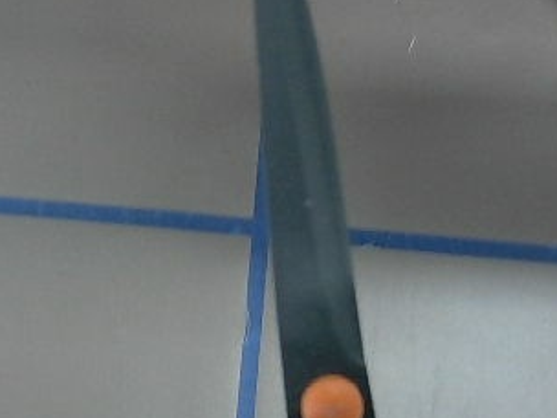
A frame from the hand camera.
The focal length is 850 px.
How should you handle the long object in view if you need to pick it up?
I should grip it gently across its narrow width and keep clear of its edges in case they are sharp.

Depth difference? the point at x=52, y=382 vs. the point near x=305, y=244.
About 32.8 centimeters.

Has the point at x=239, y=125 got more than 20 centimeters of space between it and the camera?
Yep.

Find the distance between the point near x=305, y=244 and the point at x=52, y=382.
About 36.5 centimeters.

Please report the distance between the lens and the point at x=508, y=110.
About 46.1 centimeters.

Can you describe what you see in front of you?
I see a greyish surface marked with blue lines that cross each other. A long, dark strip-like object runs from the top of the view to the bottom, with a round orange part at its lower end. I can't tell for certain what the dark object is.

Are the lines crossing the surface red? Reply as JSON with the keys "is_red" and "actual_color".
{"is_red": false, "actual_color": "blue"}

